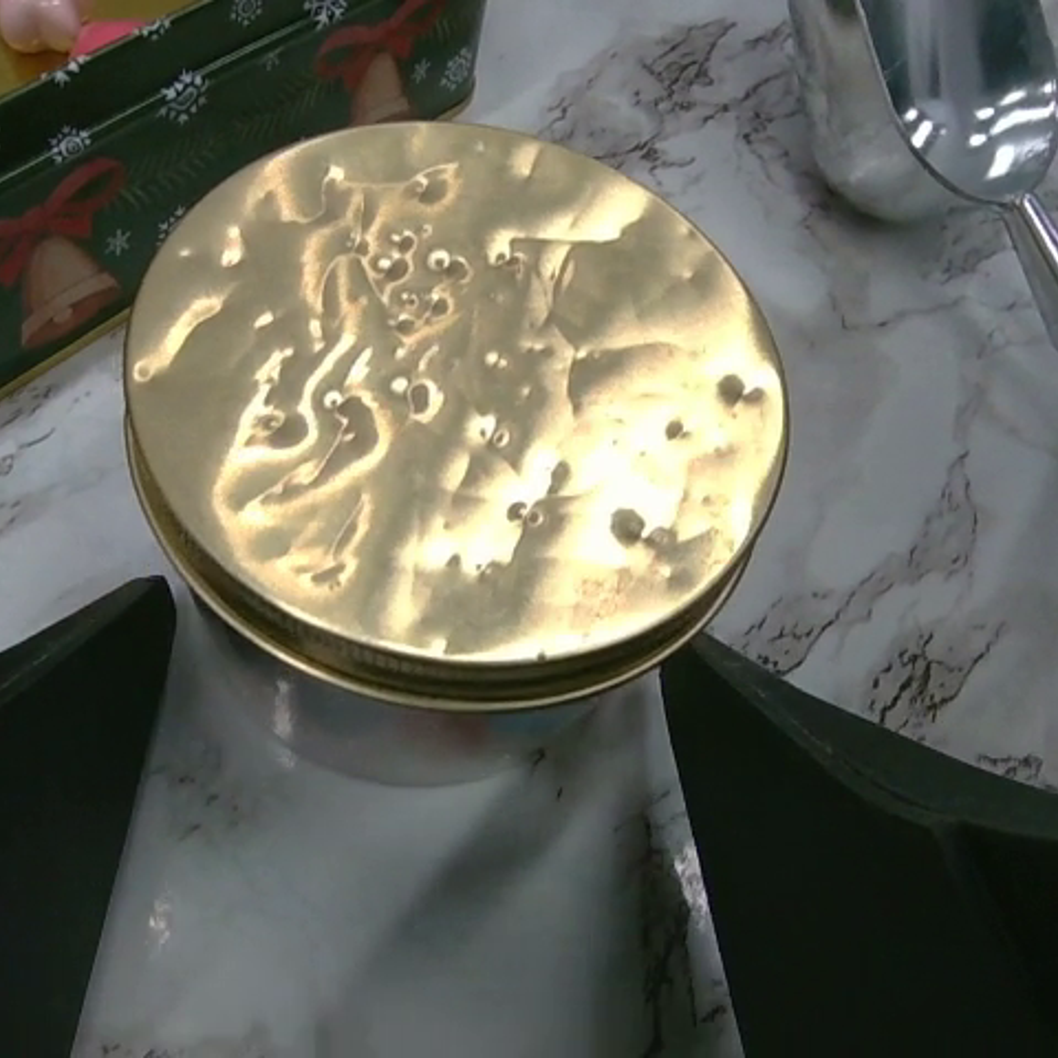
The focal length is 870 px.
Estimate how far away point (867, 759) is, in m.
0.086
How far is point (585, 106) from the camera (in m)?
0.225
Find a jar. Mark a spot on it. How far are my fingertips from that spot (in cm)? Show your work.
Where the fingertips would meet: pixel (418, 648), depth ~ 14.9 cm
Jar: pixel (450, 397), depth ~ 10.2 cm
Forward = object depth - fingertip depth = 10.2 - 14.9 = -4.7 cm
Right of the fingertips ~ 0.6 cm
Down from the fingertips ~ -3.5 cm
Straight-line distance = sqrt(forward**2 + right**2 + down**2) = sqrt((-4.7)**2 + 0.6**2 + (-3.5)**2) = 5.9 cm
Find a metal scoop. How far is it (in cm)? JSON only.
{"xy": [935, 113], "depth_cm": 19.2}
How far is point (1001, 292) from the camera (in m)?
0.218
